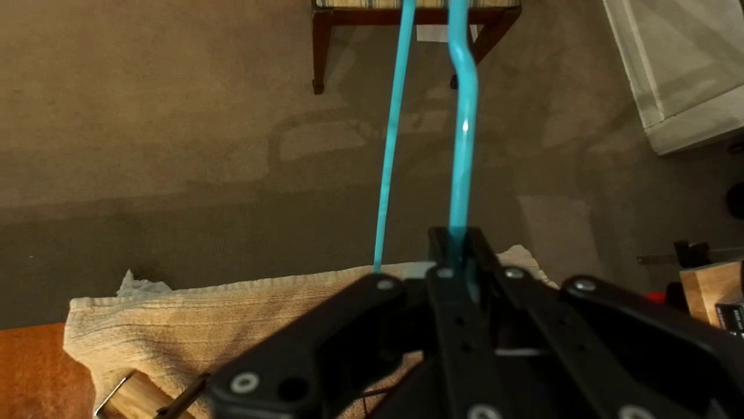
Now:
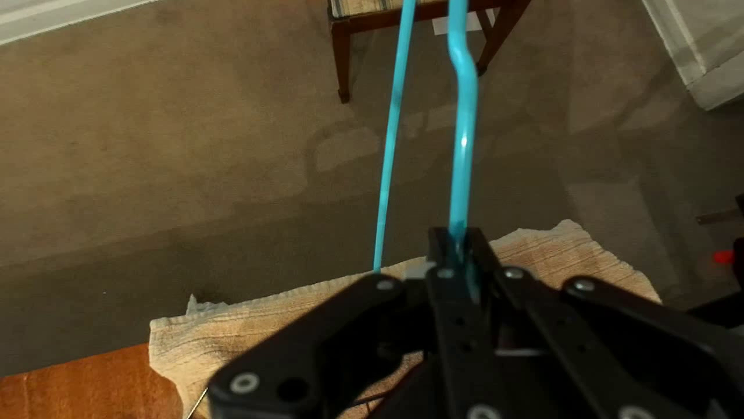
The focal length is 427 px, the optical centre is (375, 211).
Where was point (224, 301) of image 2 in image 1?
[163, 281]
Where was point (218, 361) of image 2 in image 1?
[141, 351]
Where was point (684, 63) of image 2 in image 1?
[645, 107]
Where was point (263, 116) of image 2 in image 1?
[231, 94]
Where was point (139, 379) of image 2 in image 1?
[49, 361]
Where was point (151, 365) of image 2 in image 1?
[65, 348]
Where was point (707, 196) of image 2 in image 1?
[648, 236]
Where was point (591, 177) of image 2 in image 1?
[546, 203]
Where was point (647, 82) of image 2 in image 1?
[610, 120]
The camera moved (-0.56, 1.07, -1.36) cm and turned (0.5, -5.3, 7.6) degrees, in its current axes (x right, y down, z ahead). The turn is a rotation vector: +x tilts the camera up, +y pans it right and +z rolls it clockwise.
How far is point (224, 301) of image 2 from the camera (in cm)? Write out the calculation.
Match in image 1: (163, 281)
Lens distortion: small
Corrected for the turn = (163, 281) rotated by (-0.5, 5.3, -7.6) degrees = (221, 306)
Parallax in y = 306 - 301 = 5 px, too small to triangulate
Depth by eye ≈ 125.9 cm
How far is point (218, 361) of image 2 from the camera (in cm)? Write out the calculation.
Match in image 1: (141, 351)
Lens distortion: small
Corrected for the turn = (141, 351) rotated by (-0.5, 5.3, -7.6) degrees = (209, 375)
Parallax in y = 375 - 361 = 14 px
Pixels from centre = 375 - 211 = 164 px
Depth = (focal length * move down - pixels from centre * move ahead) / parallax = (427 * 1.07 - 164 * (-1.36)) / 14 = (456.89 - (-223.04)) / 14 = 679.93 / 14 = 48.6 cm
